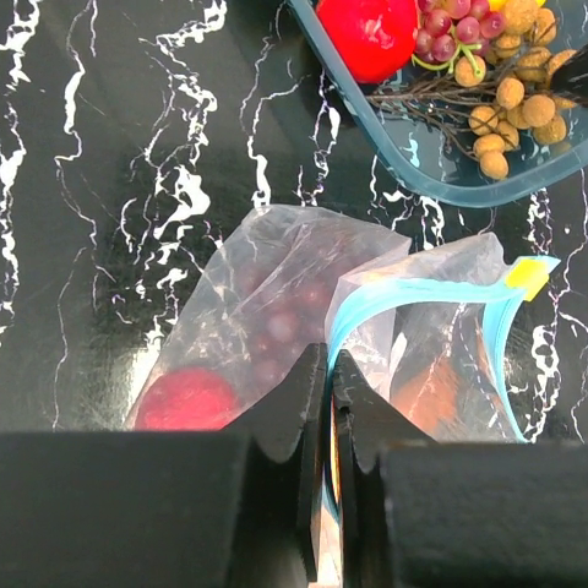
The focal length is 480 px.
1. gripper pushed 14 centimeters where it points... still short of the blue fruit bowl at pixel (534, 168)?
yep
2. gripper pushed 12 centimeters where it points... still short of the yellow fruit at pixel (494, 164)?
yep
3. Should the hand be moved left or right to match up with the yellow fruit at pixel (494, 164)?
Right, I think.
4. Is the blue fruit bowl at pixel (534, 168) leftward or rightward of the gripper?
right
